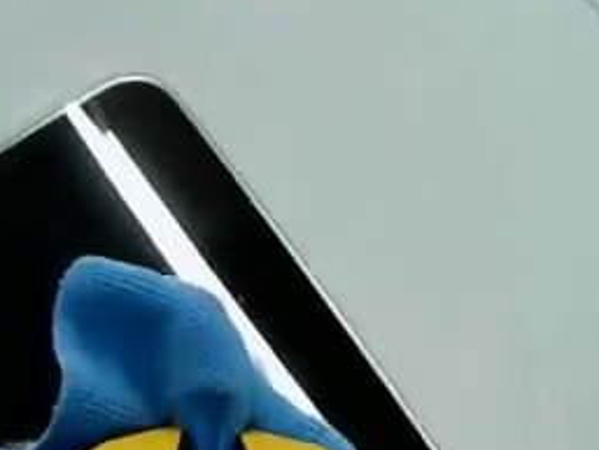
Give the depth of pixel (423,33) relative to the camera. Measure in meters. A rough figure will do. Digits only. 0.19
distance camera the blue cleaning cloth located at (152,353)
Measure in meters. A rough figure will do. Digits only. 0.11
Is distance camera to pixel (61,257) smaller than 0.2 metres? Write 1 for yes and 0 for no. 1
